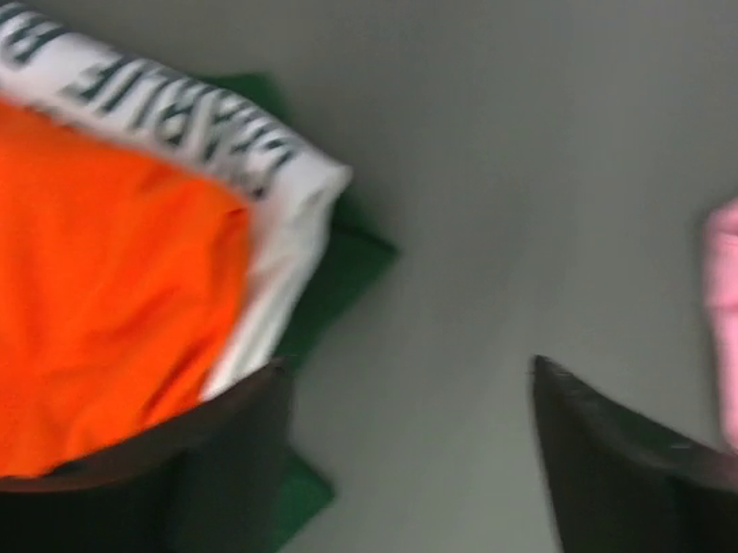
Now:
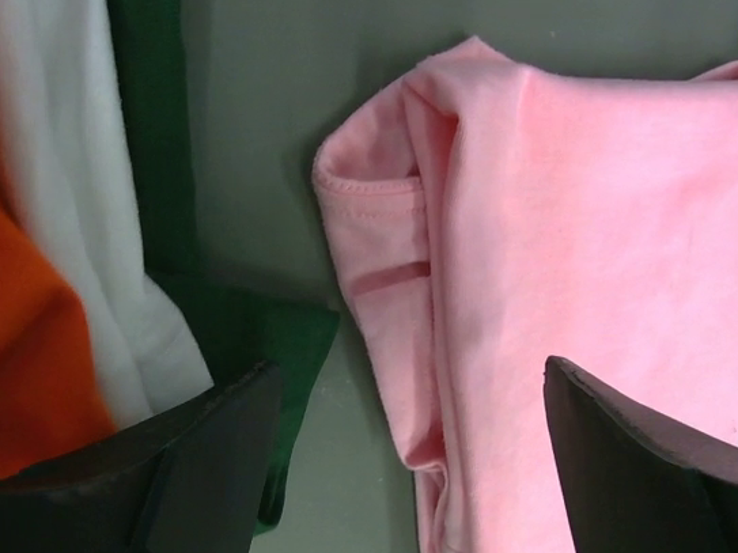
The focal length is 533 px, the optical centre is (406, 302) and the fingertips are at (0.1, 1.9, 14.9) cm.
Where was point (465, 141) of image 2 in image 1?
out of view
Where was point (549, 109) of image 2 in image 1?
out of view
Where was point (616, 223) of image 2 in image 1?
out of view
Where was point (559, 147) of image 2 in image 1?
out of view
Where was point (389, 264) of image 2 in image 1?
out of view
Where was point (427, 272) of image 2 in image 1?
out of view
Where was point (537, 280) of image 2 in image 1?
out of view
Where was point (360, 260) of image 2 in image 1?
[730, 289]
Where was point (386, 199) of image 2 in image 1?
out of view
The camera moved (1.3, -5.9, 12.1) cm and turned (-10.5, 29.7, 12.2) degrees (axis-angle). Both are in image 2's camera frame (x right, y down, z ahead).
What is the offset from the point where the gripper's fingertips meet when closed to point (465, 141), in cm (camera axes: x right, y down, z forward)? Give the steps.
Match in image 1: out of view, so can't triangulate
Estimated depth ~ 14.0 cm
Right of the camera = (x - centre x) * depth / focal length = (465 - 406) * 14.0 / 533 = 1.5 cm
Down from the camera = (y - centre y) * depth / focal length = (141 - 302) * 14.0 / 533 = -4.2 cm
From the fingertips = (right, down, depth) - fingertips = (1.5, -4.2, 14.0) - (0.1, 1.9, 14.9) = (1.4, -6.1, -0.9) cm
Between the fingers? no
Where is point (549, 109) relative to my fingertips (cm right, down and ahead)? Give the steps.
Match in image 1: out of view, so can't triangulate
Estimated depth ~ 15.7 cm
Right of the camera = (x - centre x) * depth / focal length = (549 - 406) * 15.7 / 533 = 4.2 cm
Down from the camera = (y - centre y) * depth / focal length = (109 - 302) * 15.7 / 533 = -5.7 cm
From the fingertips = (right, down, depth) - fingertips = (4.2, -5.7, 15.7) - (0.1, 1.9, 14.9) = (4.1, -7.6, 0.8) cm
Between the fingers? no
